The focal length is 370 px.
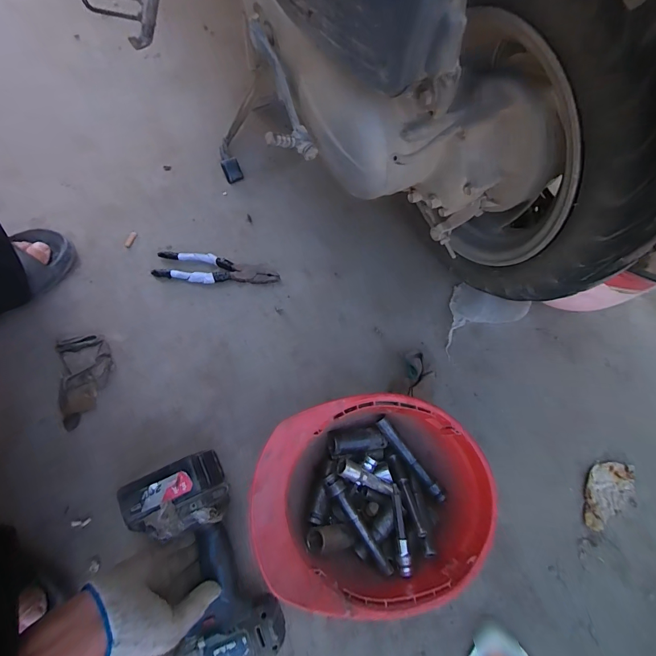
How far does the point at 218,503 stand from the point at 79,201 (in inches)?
21.77

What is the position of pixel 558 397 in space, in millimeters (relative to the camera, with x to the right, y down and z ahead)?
(360, 108, 575)

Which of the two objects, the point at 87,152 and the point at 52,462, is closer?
the point at 52,462

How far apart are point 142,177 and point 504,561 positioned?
83.1 centimetres

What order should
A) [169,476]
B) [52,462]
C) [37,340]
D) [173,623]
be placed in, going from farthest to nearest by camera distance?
[37,340], [52,462], [169,476], [173,623]

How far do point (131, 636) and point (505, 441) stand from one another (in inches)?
20.07

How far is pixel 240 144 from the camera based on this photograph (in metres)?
0.690

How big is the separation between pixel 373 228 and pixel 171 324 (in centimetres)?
37.9

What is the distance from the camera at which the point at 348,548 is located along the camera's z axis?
0.447 meters

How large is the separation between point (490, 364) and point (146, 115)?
77.2cm

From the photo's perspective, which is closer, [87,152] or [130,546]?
[130,546]

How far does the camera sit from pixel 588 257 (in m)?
0.358

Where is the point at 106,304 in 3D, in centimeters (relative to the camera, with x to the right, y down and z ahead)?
(-35.6, -3.7, 59.0)

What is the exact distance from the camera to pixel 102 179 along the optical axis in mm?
651

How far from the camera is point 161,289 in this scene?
607mm

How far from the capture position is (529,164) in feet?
1.334

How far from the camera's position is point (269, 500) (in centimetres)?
37.2

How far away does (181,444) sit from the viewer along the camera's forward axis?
21.18 inches

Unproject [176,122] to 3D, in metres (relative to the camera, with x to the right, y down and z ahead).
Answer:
(-0.287, -0.389, 0.698)

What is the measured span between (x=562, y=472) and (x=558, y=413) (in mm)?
85

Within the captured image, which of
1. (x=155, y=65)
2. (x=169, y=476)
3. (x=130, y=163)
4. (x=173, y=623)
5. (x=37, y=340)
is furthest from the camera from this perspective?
(x=155, y=65)

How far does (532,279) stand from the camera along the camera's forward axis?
0.431m

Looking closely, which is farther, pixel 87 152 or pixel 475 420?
pixel 87 152
